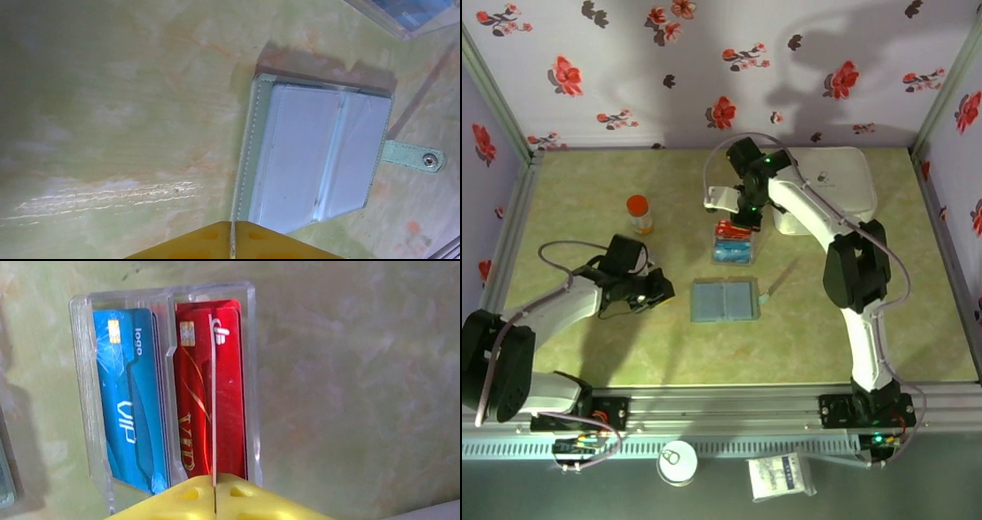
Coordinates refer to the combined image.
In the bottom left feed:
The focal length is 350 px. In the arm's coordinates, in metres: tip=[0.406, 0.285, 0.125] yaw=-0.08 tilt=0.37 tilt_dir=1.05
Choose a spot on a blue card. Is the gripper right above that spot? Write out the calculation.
Blue card: at (126, 401)
Spot straight below the gripper: (190, 423)
Error right in the image: about -0.029 m
Error up in the image: about 0.011 m
Image right, in the arm's axes = (cos(yaw), sin(yaw)) = (cos(-0.08), sin(-0.08)) = (0.997, -0.080)
Image up, in the arm's axes = (-sin(yaw), cos(yaw)) = (0.080, 0.997)
Move = error right * image right + error up * image up = -0.029 * (0.997, -0.080) + 0.011 * (0.080, 0.997) = (-0.028, 0.013) m
New position = tip + move = (0.406, 0.285) + (-0.028, 0.013) = (0.378, 0.298) m
Distance to move = sqrt((-0.028)^2 + 0.013^2) = 0.031 m
Lined up (within 0.02 m)? 0.031 >= 0.02, so no
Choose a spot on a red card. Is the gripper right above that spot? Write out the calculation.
Red card: at (228, 383)
Spot straight below the gripper: (190, 423)
Error right in the image: about 0.015 m
Error up in the image: about 0.020 m
Image right, in the arm's axes = (cos(yaw), sin(yaw)) = (cos(-0.08), sin(-0.08)) = (0.997, -0.080)
Image up, in the arm's axes = (-sin(yaw), cos(yaw)) = (0.080, 0.997)
Move = error right * image right + error up * image up = 0.015 * (0.997, -0.080) + 0.020 * (0.080, 0.997) = (0.017, 0.019) m
New position = tip + move = (0.406, 0.285) + (0.017, 0.019) = (0.423, 0.304) m
Distance to move = sqrt(0.017^2 + 0.019^2) = 0.025 m
Lined up (within 0.02 m)? 0.025 >= 0.02, so no
